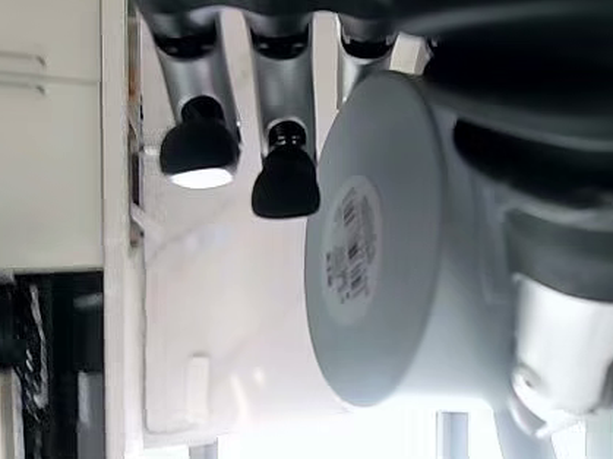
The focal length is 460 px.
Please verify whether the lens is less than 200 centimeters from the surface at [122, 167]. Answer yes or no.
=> yes
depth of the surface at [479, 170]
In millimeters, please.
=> around 73 millimeters
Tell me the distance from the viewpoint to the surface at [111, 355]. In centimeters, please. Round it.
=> around 103 centimeters
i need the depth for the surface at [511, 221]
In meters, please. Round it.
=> around 0.07 meters
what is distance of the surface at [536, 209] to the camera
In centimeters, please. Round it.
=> around 6 centimeters
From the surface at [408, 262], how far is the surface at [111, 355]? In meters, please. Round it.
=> around 1.06 meters
